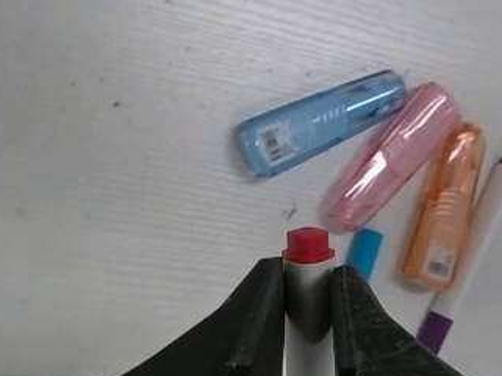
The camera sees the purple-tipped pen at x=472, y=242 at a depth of 298 millimetres.
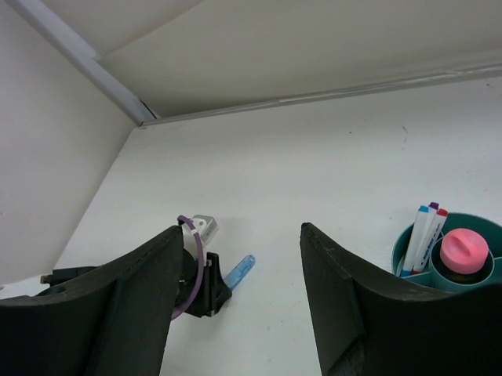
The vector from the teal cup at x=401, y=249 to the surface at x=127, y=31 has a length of 832 millimetres.
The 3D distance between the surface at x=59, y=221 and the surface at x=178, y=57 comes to 552 millimetres.
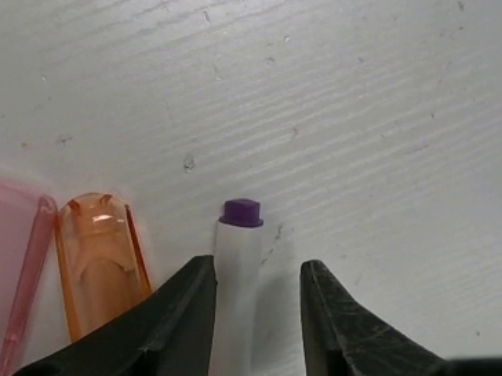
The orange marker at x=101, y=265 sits 147 millimetres from the camera.
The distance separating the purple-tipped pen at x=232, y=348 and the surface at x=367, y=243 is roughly 52 millimetres.
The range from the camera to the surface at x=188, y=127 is 156 millimetres.
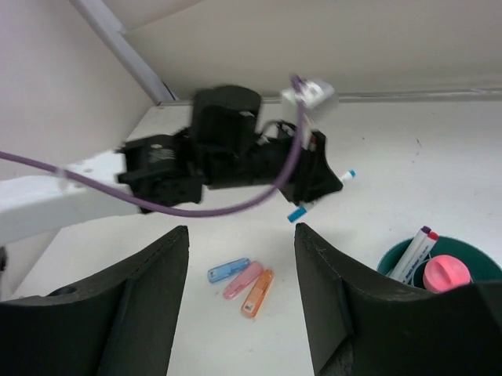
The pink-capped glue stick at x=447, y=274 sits 318 millimetres from the camera.
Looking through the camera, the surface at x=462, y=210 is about 505 millimetres away.
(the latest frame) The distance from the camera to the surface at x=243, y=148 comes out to 340 millimetres.
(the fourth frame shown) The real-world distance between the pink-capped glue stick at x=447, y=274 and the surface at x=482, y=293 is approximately 344 millimetres.
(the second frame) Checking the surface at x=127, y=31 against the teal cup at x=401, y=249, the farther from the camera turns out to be the surface at x=127, y=31.
